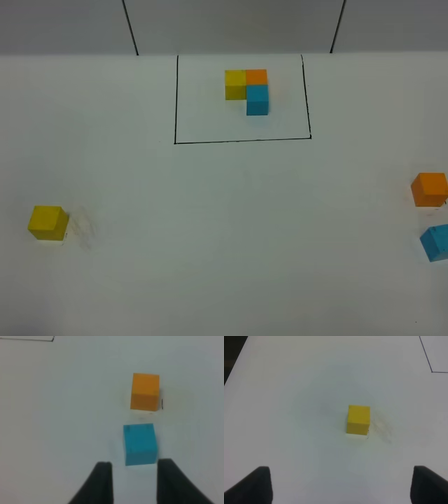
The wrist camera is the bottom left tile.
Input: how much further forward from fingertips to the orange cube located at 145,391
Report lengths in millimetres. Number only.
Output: 280
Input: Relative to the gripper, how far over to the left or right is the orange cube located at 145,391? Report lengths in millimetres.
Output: right 39
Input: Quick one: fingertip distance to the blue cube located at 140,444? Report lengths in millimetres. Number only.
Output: 239
